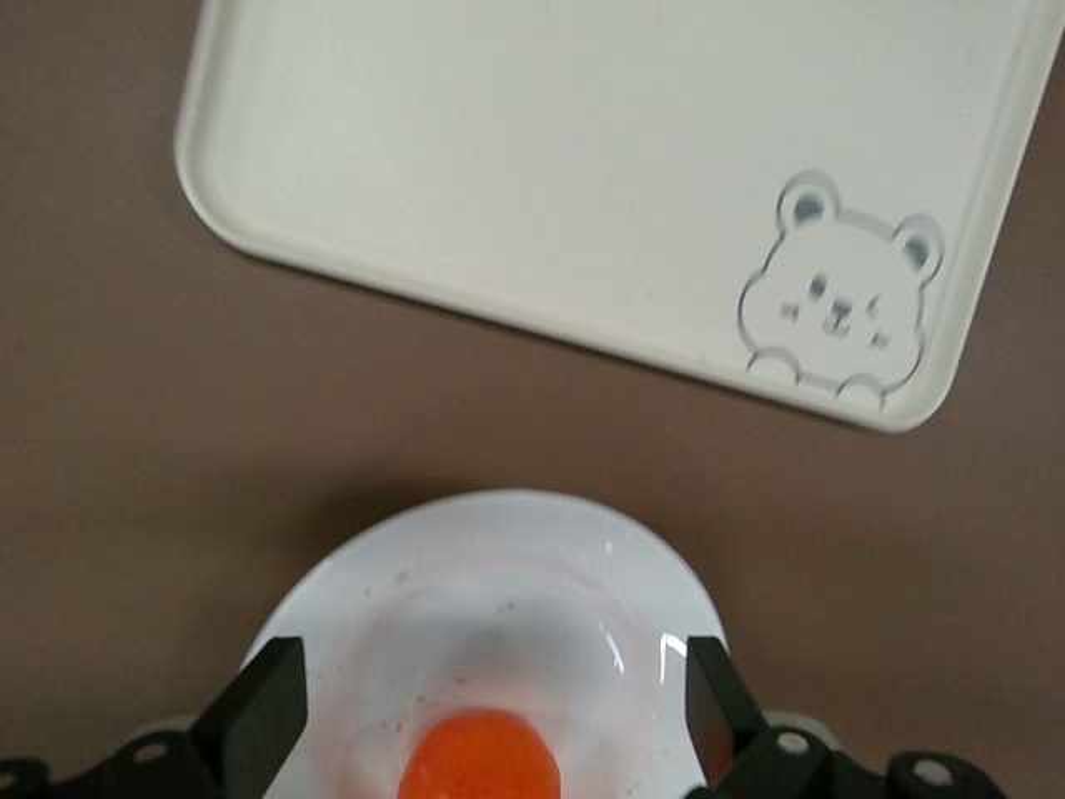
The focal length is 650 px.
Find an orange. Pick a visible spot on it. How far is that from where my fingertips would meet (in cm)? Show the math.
Where the fingertips would meet: pixel (497, 650), depth ≈ 16.4 cm
Orange: pixel (483, 759), depth ≈ 28.1 cm
Forward = object depth - fingertip depth = 28.1 - 16.4 = 11.7 cm
Right of the fingertips ≈ -1.4 cm
Down from the fingertips ≈ 9.3 cm
Straight-line distance = √(forward² + right² + down²) = √(11.7² + (-1.4)² + 9.3²) = 15.0 cm
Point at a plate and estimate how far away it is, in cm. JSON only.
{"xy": [500, 558], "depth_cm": 29.4}
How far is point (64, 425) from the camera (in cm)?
25.1
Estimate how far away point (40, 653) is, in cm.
26.0
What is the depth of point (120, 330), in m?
0.252
